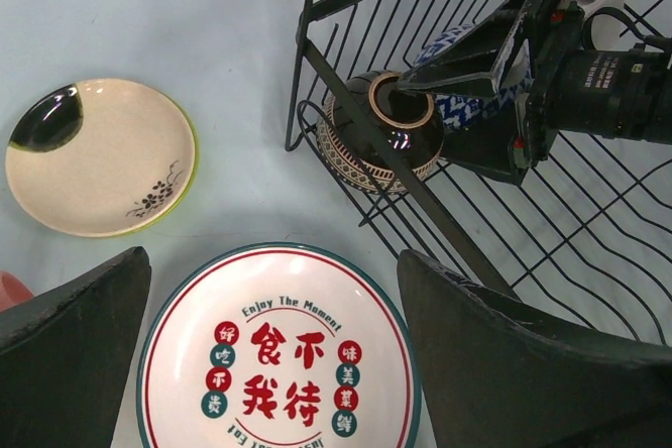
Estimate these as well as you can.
Which image direction, right or left, takes a centred tool toward the pink mug?
Answer: left
Which way should the cream saucer at column 101, row 155 slide to get farther from the centre of the photo, right or left?
Answer: left
Because of the pink mug, which side of the frame is the safe lane, right or left?
Answer: right
